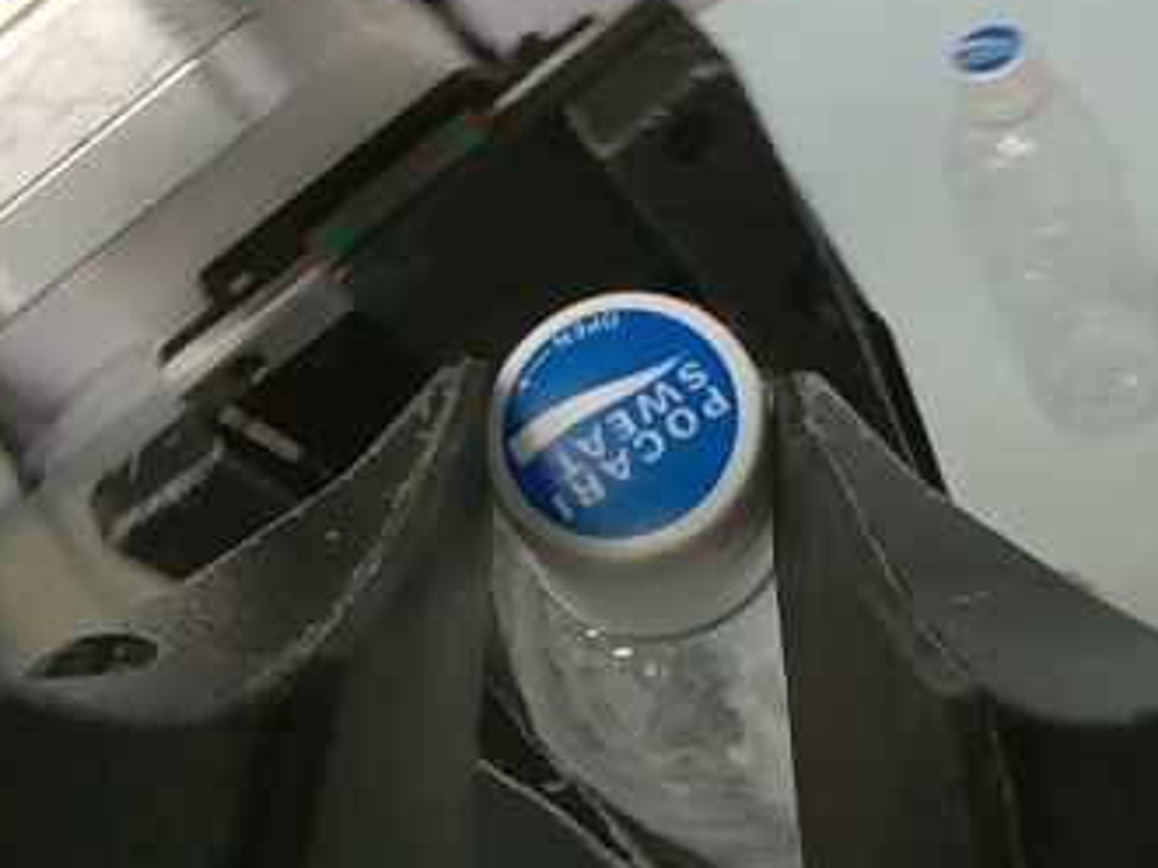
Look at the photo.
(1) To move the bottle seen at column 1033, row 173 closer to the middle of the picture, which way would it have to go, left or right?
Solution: Left.
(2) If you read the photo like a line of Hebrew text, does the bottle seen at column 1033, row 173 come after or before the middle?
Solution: Before.
